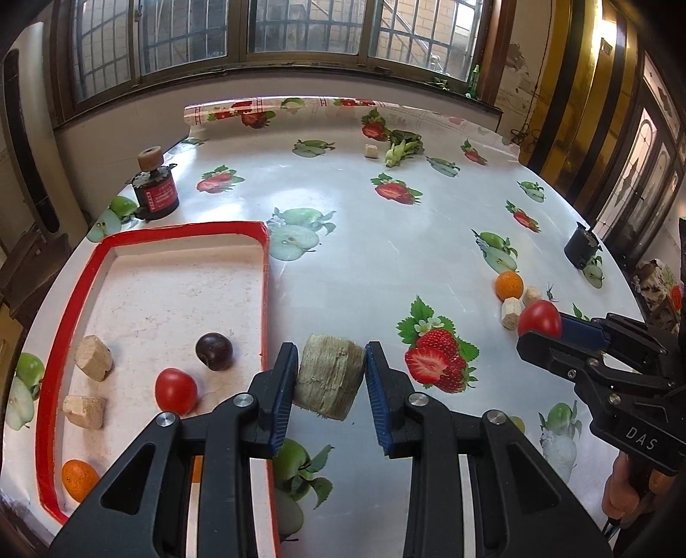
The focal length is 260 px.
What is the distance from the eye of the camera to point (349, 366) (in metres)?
0.106

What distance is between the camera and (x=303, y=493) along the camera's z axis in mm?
130

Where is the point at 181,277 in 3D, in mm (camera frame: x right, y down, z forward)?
(-146, -5, 231)

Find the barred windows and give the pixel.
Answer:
(299,30)

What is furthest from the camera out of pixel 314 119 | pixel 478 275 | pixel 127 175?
pixel 127 175

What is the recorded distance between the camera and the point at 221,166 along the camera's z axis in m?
0.392

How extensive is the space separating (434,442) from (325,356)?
0.192 ft

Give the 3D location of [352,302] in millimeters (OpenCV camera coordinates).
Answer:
(20, 18, 234)

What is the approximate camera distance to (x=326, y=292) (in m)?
0.239

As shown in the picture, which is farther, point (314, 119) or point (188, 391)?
point (314, 119)

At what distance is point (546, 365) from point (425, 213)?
0.275 meters

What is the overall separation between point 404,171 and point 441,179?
73 millimetres

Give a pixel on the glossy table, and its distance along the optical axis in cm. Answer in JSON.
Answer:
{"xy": [386, 240], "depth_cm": 29.4}

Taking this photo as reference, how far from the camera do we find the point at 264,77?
0.950 m

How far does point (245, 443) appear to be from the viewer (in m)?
0.067

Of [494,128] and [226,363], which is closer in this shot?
[226,363]

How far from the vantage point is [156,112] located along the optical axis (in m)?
0.984

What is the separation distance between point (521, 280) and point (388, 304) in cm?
16.1

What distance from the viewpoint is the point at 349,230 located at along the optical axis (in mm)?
298
